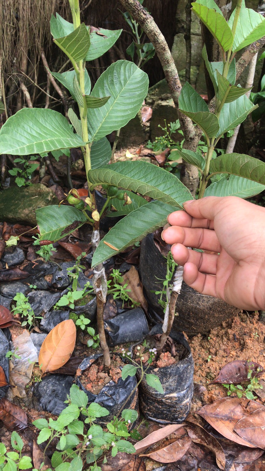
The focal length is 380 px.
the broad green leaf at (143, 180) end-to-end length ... 12 cm
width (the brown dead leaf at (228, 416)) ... 7 cm
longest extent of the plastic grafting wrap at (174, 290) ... 10 cm
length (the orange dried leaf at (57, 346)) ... 11 cm
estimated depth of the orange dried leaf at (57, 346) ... 69 cm
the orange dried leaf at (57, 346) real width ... 6 cm
